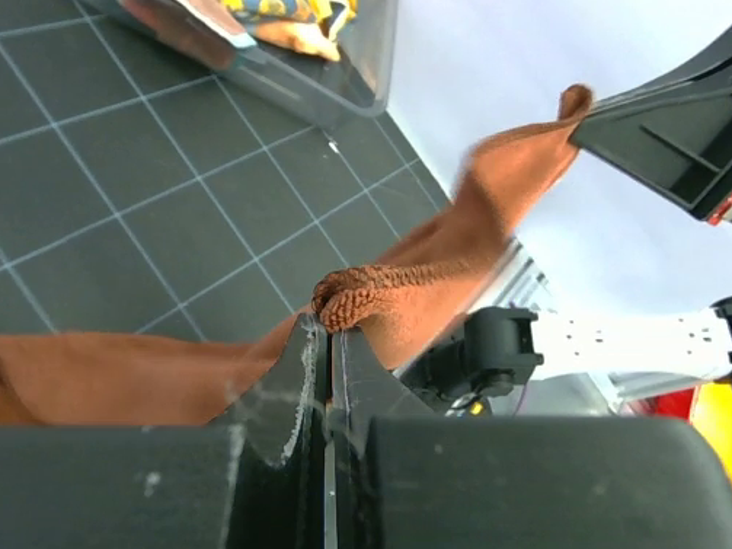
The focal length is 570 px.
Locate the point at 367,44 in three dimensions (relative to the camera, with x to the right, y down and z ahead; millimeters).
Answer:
(2, -326, 799)

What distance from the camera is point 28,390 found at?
433 millimetres

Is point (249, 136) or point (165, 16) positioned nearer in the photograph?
point (165, 16)

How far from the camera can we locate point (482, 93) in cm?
84.9

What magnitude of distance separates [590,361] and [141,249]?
464mm

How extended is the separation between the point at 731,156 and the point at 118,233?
491mm

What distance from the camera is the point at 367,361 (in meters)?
0.105

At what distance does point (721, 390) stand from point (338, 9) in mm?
966

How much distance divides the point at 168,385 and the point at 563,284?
2.171ft

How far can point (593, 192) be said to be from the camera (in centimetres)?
83.2

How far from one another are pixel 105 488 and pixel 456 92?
90.1cm

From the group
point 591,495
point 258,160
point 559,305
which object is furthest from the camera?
point 559,305

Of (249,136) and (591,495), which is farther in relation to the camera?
(249,136)

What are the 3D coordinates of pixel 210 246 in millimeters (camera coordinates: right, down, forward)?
(-164, -29, 593)

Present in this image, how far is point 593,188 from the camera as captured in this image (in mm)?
829

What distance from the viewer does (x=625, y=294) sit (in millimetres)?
877

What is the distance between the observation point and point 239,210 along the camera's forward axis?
63.2 cm

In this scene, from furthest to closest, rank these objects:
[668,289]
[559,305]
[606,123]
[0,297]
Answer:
[559,305] → [668,289] → [0,297] → [606,123]

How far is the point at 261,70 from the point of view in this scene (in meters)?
0.658

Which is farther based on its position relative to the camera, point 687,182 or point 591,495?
point 687,182

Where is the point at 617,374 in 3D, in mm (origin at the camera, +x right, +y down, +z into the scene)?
(378, 150, 877)

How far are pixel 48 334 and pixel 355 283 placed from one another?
16.59 inches

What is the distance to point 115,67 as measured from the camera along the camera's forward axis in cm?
60.2
